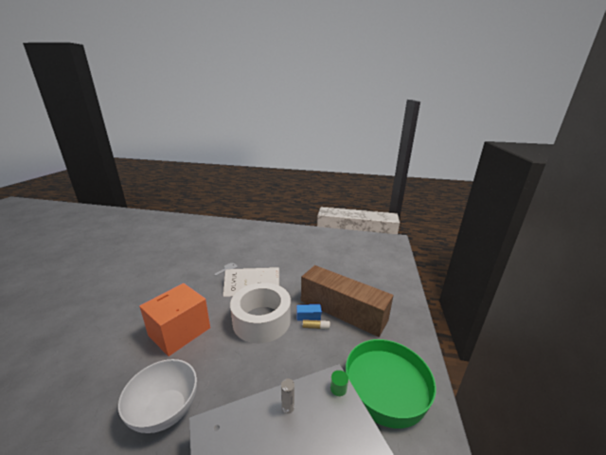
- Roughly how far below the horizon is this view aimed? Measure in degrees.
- 26 degrees
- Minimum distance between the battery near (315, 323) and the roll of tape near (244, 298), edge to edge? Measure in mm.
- 23 mm
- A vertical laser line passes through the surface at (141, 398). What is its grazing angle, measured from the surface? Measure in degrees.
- 42 degrees
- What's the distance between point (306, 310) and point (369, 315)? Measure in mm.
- 118 mm
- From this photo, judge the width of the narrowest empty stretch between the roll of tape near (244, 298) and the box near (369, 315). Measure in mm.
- 38 mm
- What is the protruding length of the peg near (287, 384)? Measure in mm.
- 42 mm
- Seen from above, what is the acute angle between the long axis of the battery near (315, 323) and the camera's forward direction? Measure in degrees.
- 87 degrees
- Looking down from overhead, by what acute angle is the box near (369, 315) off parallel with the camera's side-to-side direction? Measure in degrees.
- 34 degrees
